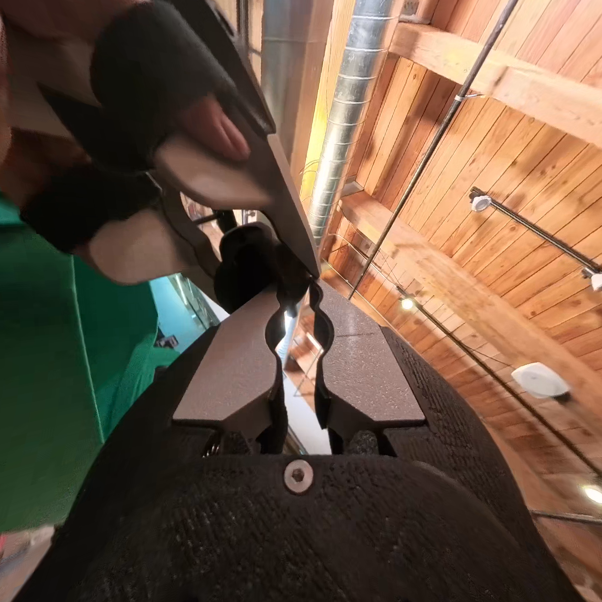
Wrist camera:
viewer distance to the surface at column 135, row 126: 76 mm
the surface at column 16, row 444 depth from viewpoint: 182 mm
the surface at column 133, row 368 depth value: 422 mm
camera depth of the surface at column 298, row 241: 118 mm
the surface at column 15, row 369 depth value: 150 mm
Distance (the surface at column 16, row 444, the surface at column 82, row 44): 252 mm
